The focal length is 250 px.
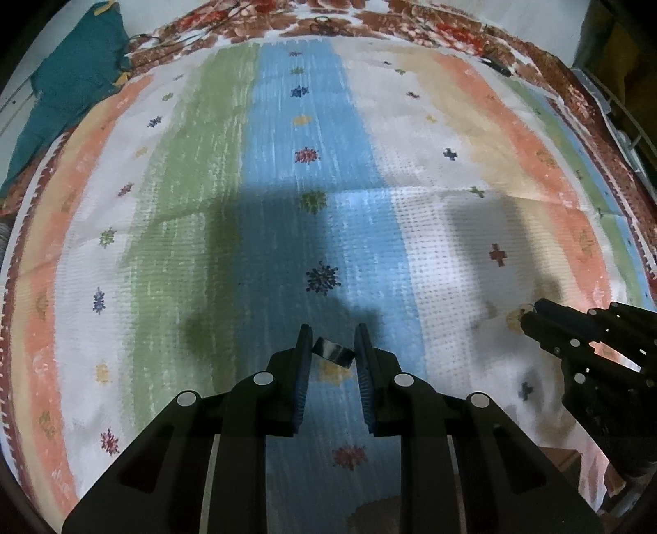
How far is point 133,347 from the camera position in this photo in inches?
5.19

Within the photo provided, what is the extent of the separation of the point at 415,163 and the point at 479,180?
0.07 m

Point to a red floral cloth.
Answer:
[369, 15]

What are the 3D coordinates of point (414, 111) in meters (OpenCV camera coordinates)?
(0.093, -0.182, 0.236)

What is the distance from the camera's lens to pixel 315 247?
6.71 inches

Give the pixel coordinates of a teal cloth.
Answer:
(74, 82)

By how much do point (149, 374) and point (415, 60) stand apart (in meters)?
0.54

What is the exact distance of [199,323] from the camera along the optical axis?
145 mm

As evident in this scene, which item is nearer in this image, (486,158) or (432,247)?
(432,247)

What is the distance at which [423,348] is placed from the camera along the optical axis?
0.15 metres

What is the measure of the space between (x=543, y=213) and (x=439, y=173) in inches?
5.33

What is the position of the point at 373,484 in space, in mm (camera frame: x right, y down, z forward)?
(26, 137, 117)

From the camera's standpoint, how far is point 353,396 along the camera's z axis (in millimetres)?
139

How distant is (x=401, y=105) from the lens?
0.24m

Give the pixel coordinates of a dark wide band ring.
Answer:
(333, 351)

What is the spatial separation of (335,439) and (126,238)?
22.1 cm

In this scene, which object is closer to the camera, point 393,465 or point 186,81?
point 393,465

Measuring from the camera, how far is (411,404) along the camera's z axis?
2.50 inches

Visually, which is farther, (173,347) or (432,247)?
(432,247)

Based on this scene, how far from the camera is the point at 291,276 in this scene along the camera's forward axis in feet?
0.53
